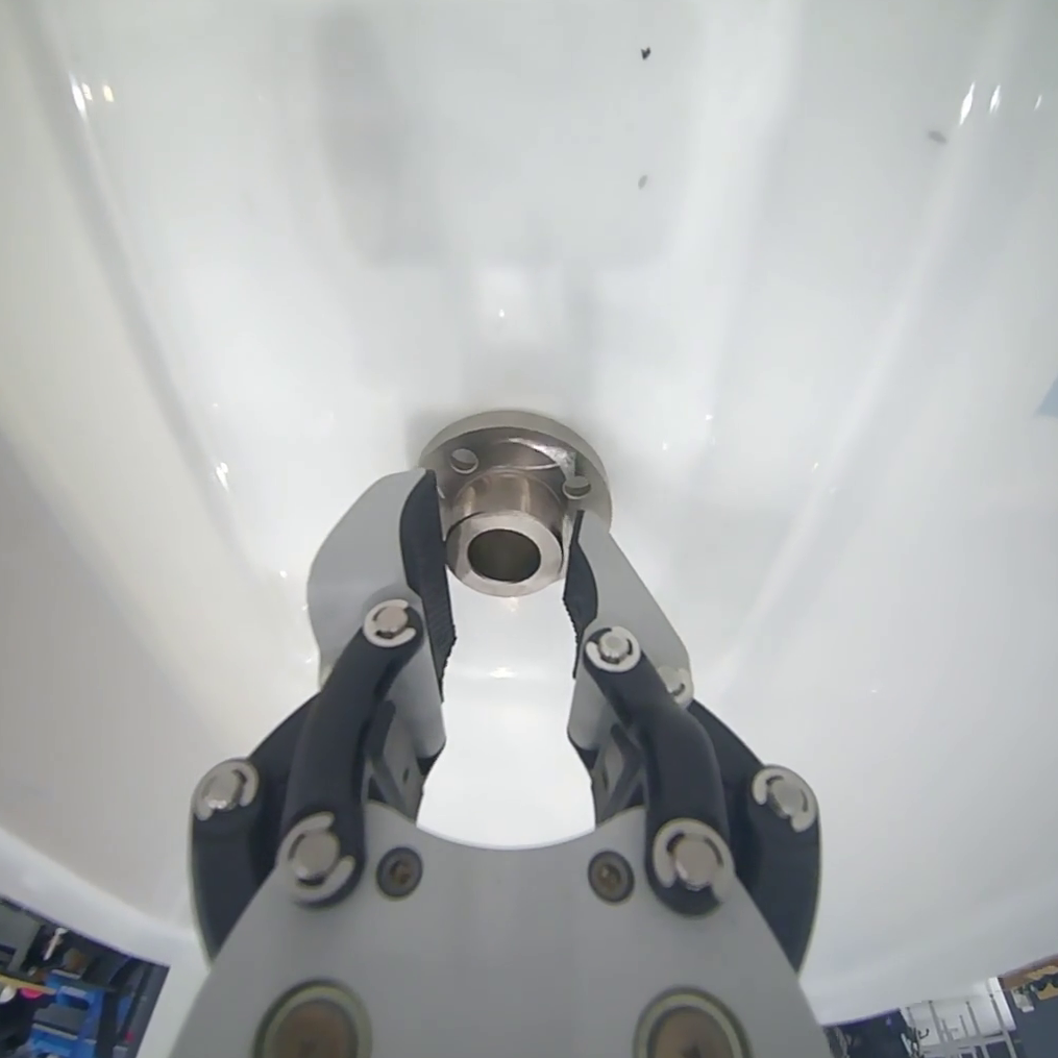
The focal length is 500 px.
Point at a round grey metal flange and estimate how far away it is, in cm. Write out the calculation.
Location: (514, 474)
Opposite edges: (496, 411), (546, 585)
Apparent size = √((546 - 496)² + (585 - 411)²) = 181 px
Real size ≈ 4.6 cm
Depth = focal length · real size / apparent size = 500 · 4.6 / 181 = 12.7 cm
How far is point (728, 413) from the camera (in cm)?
12.2
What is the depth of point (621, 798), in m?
0.076
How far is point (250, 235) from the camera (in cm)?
10.3
